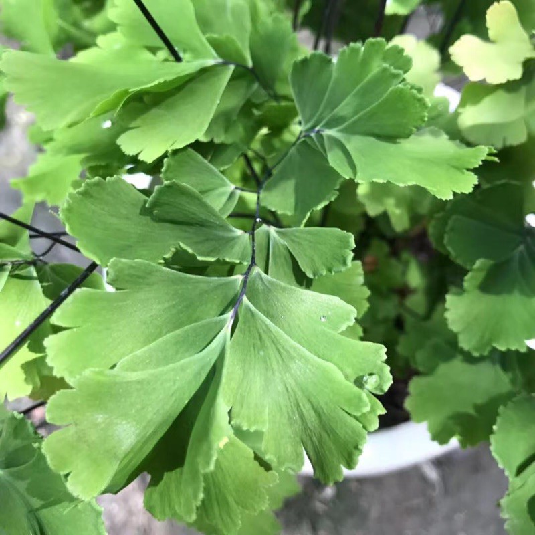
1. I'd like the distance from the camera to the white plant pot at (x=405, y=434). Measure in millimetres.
310
